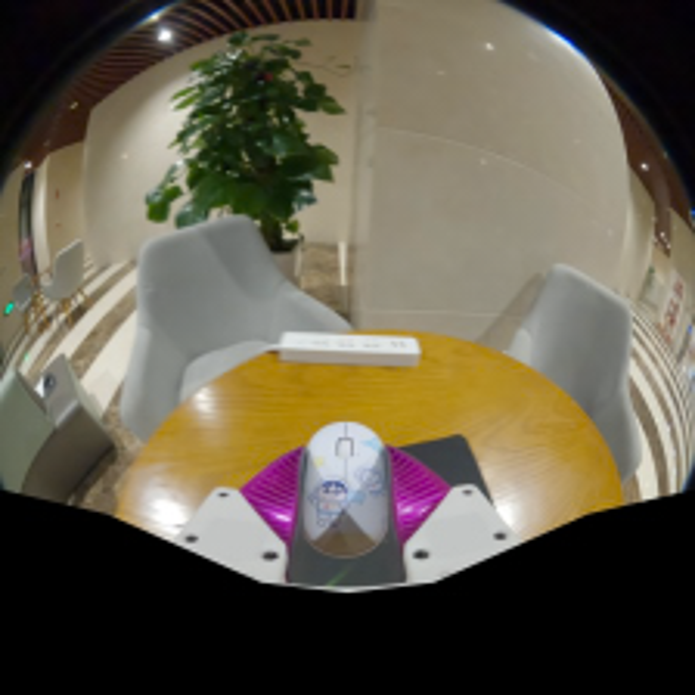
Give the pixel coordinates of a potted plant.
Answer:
[262,131]

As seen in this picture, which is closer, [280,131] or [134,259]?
[280,131]

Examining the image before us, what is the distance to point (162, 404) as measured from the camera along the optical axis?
62.9 centimetres

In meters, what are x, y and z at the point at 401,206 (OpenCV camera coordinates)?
(0.161, -0.419, 0.725)

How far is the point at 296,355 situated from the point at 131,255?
14.702ft

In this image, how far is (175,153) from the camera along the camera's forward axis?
2.24 meters

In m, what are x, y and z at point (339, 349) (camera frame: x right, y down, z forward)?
(-0.014, 0.004, 0.449)

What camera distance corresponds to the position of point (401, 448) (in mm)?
337

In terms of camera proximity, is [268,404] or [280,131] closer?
[268,404]

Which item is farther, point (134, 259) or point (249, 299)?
point (134, 259)

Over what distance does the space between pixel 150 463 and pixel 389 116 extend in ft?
3.08

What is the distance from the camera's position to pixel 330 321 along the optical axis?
78.1cm

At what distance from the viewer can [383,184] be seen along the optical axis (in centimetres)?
68.1

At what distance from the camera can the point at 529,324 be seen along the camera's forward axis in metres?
0.81

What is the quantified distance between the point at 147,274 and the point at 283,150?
732 millimetres

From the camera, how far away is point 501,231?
76.9cm

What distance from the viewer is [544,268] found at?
0.86 meters

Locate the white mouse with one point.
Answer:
(349,482)

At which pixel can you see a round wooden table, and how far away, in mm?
[466, 404], 399 mm

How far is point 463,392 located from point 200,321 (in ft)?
2.91
